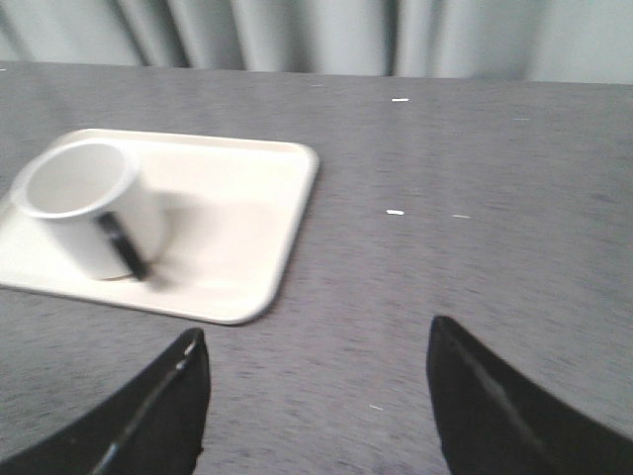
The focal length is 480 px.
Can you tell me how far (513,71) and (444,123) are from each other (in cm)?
13.6

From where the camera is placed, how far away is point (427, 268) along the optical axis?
0.395 metres

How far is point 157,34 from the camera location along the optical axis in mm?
657

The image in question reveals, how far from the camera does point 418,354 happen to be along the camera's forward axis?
34.4 cm

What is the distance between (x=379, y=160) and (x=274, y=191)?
0.367 ft

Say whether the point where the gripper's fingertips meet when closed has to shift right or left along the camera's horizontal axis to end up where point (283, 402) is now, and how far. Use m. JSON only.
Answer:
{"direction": "left", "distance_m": 0.026}

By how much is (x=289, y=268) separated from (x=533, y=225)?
0.690 ft

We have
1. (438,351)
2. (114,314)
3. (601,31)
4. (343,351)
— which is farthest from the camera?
(601,31)

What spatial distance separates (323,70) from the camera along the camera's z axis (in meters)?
0.641

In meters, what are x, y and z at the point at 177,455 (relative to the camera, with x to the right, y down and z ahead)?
(-0.027, 0.043, 0.092)

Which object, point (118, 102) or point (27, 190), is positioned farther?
point (118, 102)

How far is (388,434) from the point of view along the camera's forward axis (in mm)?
310

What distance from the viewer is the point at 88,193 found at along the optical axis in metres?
0.426

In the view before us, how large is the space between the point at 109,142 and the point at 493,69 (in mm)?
435

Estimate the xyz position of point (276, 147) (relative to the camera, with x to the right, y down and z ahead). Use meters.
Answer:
(-0.046, -0.084, 0.516)

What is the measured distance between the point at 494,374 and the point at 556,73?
0.582 meters

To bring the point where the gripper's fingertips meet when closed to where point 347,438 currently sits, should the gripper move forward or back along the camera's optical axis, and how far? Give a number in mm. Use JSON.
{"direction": "forward", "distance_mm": 194}

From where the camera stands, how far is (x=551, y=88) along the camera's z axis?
0.545 metres

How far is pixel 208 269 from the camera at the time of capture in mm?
421

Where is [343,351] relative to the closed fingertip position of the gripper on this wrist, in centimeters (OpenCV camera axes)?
(1.7, 5.9, 23.6)

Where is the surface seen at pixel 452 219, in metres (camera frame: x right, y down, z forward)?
(0.117, -0.007, 0.428)

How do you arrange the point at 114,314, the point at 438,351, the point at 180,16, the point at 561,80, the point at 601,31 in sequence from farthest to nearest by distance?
the point at 180,16
the point at 561,80
the point at 601,31
the point at 114,314
the point at 438,351

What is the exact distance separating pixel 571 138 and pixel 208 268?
1.221ft

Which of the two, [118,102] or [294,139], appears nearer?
[294,139]

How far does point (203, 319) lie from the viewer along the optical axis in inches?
14.94

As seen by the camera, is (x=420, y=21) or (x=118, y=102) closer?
(x=420, y=21)

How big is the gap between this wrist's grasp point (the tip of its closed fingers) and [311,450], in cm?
22.1
